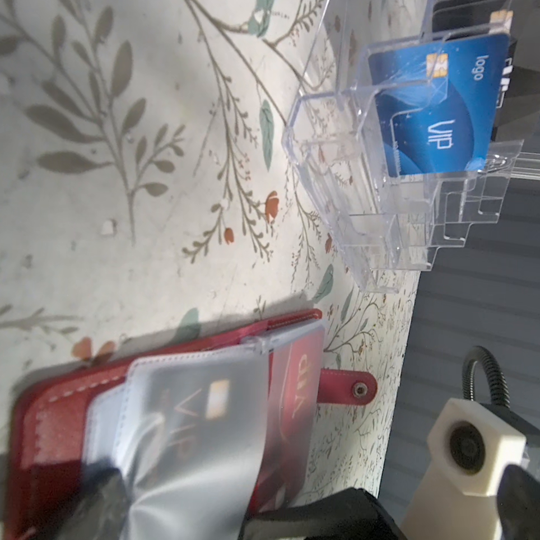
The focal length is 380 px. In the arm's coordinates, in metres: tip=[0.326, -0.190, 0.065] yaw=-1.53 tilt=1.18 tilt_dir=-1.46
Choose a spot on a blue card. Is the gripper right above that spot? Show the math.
Blue card: pixel (437, 113)
Going straight down, the gripper lands at: (179, 435)
Gap right in the image ≈ 0.141 m
Gap up in the image ≈ 0.077 m
Image right, in the arm's axes = (cos(yaw), sin(yaw)) = (cos(-1.53), sin(-1.53)) = (0.041, -0.999)
Image up, in the arm's axes = (-sin(yaw), cos(yaw)) = (0.999, 0.041)
Move = gap right × image right + gap up × image up = 0.141 × (0.041, -0.999) + 0.077 × (0.999, 0.041) = (0.083, -0.138) m
New position = tip + move = (0.326, -0.190) + (0.083, -0.138) = (0.409, -0.328) m
Length of the move = √(0.083² + (-0.138)²) = 0.161 m
Lined up (within 0.02 m)? 0.161 ≥ 0.02, so no
